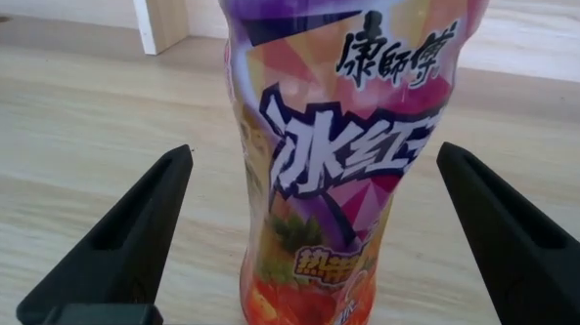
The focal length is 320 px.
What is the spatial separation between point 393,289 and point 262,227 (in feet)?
0.38

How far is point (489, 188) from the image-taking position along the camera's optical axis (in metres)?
0.09

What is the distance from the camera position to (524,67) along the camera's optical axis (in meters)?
0.42

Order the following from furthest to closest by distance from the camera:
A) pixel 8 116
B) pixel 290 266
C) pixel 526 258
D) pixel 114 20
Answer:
pixel 114 20
pixel 8 116
pixel 290 266
pixel 526 258

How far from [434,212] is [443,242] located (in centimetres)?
2.7

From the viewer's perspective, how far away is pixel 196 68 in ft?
1.33

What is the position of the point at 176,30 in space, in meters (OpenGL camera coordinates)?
(-0.169, 0.196, -0.478)

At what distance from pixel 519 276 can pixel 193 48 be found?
0.47m

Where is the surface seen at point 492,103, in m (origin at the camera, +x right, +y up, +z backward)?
(0.233, 0.067, -0.363)

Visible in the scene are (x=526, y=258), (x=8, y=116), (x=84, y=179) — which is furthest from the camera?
(x=8, y=116)

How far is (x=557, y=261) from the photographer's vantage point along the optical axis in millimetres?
70

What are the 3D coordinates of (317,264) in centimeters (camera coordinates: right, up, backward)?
(0.8, -3.0, -9.5)

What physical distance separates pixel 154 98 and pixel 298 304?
0.30 metres

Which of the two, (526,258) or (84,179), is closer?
(526,258)

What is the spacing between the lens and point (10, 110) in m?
0.32

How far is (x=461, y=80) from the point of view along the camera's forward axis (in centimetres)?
40.7

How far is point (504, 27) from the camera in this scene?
1.315 ft

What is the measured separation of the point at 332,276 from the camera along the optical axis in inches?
3.89

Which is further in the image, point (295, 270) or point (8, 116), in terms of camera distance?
point (8, 116)

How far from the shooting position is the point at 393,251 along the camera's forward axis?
0.647 ft

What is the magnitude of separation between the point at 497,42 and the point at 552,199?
10.24 inches

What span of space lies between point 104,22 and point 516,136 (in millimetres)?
622

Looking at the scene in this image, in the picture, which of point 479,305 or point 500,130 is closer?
point 479,305
